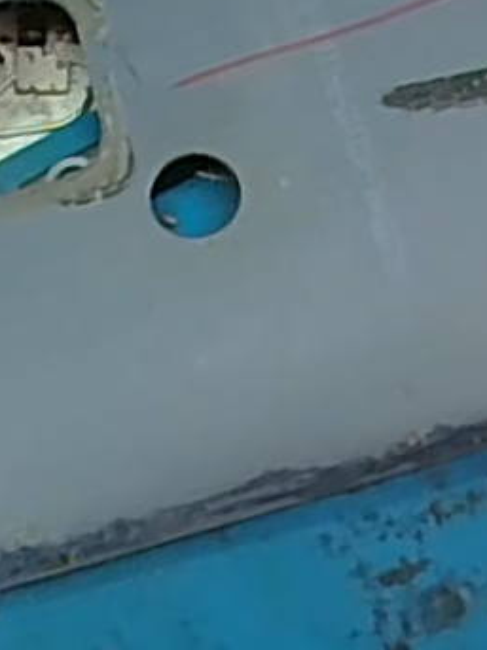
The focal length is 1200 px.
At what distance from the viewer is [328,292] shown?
130 mm

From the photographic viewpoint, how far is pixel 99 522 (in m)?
0.123

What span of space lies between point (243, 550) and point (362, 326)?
27 mm

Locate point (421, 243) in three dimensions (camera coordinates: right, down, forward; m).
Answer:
(0.020, -0.009, 0.132)

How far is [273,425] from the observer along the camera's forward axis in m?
0.126

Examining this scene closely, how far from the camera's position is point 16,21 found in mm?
151

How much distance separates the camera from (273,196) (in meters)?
0.134

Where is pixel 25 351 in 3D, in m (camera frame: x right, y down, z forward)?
(-0.023, 0.003, 0.129)

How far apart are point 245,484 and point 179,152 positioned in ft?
0.127

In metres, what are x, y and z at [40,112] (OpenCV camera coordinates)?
(-0.025, -0.026, 0.148)

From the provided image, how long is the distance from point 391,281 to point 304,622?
37 mm

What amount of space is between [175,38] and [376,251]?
0.116ft

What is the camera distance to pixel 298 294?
5.14 inches

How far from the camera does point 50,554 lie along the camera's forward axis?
4.80 inches

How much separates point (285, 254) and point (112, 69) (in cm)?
3.1

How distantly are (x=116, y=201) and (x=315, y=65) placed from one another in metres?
0.029

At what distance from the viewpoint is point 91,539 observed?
0.402ft

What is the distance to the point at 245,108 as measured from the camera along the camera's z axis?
13.8 centimetres
